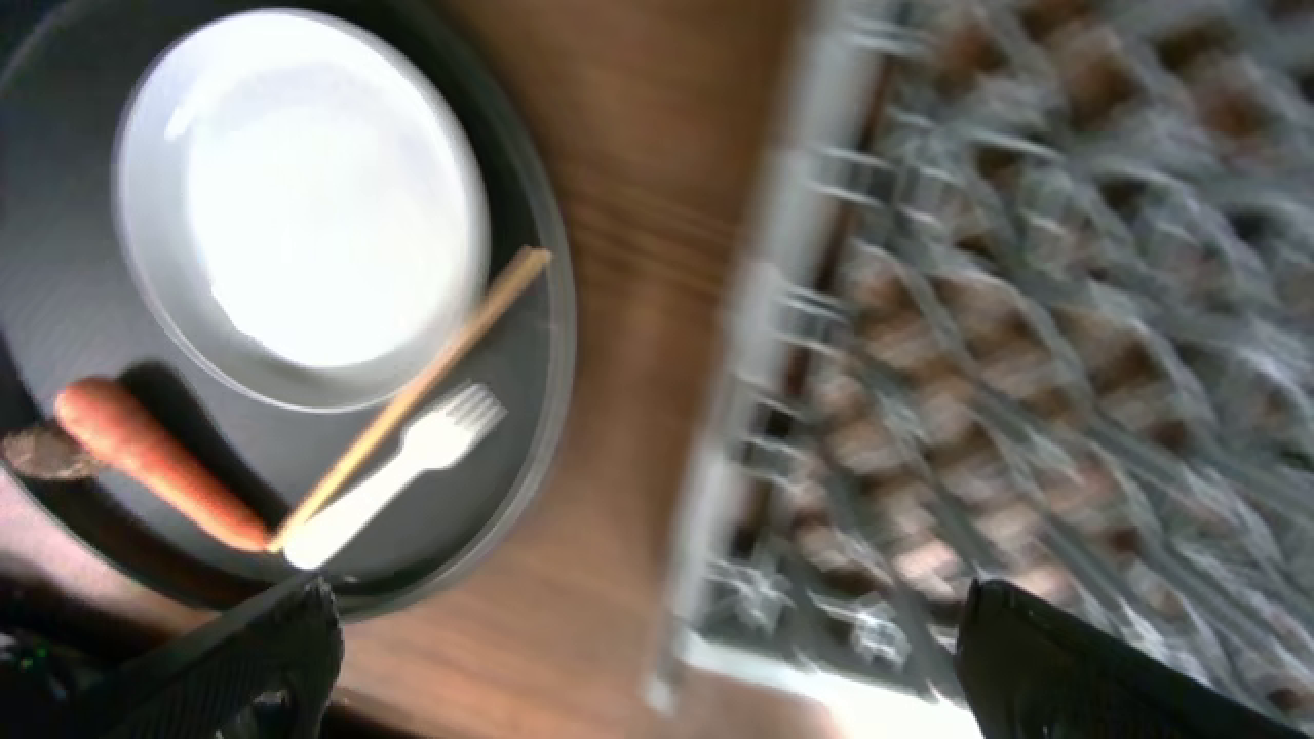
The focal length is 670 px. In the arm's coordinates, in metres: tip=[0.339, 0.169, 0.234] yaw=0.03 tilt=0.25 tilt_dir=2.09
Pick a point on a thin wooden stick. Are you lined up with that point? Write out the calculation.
Thin wooden stick: at (526, 265)
Where the gripper would land: (711, 338)
Gap right in the image ≈ -0.091 m
Gap up in the image ≈ 0.035 m
Image right, in the arm's axes = (cos(yaw), sin(yaw)) = (cos(0.03), sin(0.03)) = (1.000, 0.030)
Image up, in the arm's axes = (-sin(yaw), cos(yaw)) = (-0.030, 1.000)
Move = gap right × image right + gap up × image up = -0.091 × (1.000, 0.030) + 0.035 × (-0.030, 1.000) = (-0.092, 0.032) m
New position = tip + move = (0.339, 0.169) + (-0.092, 0.032) = (0.247, 0.201) m
Distance to move = √((-0.092)² + 0.032²) = 0.097 m
Lined up (within 0.02 m)? 0.097 ≥ 0.02, so no
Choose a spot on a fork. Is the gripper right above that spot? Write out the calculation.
Fork: at (444, 432)
Where the gripper would land: (711, 338)
Gap right in the image ≈ -0.141 m
Gap up in the image ≈ -0.055 m
Image right, in the arm's axes = (cos(yaw), sin(yaw)) = (cos(0.03), sin(0.03)) = (1.000, 0.030)
Image up, in the arm's axes = (-sin(yaw), cos(yaw)) = (-0.030, 1.000)
Move = gap right × image right + gap up × image up = -0.141 × (1.000, 0.030) + (-0.055) × (-0.030, 1.000) = (-0.139, -0.059) m
New position = tip + move = (0.339, 0.169) + (-0.139, -0.059) = (0.200, 0.110) m
Distance to move = √((-0.139)² + (-0.059)²) = 0.151 m
Lined up (within 0.02 m)? 0.151 ≥ 0.02, so no
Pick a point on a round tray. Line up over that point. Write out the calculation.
Round tray: at (79, 327)
Where the gripper would land: (711, 338)
Gap right in the image ≈ -0.355 m
Gap up in the image ≈ -0.003 m
Image right, in the arm's axes = (cos(yaw), sin(yaw)) = (cos(0.03), sin(0.03)) = (1.000, 0.030)
Image up, in the arm's axes = (-sin(yaw), cos(yaw)) = (-0.030, 1.000)
Move = gap right × image right + gap up × image up = -0.355 × (1.000, 0.030) + (-0.003) × (-0.030, 1.000) = (-0.355, -0.014) m
New position = tip + move = (0.339, 0.169) + (-0.355, -0.014) = (-0.016, 0.155) m
Distance to move = √((-0.355)² + (-0.014)²) = 0.355 m
Lined up to begin with (within 0.02 m)? 0.355 ≥ 0.02, so no
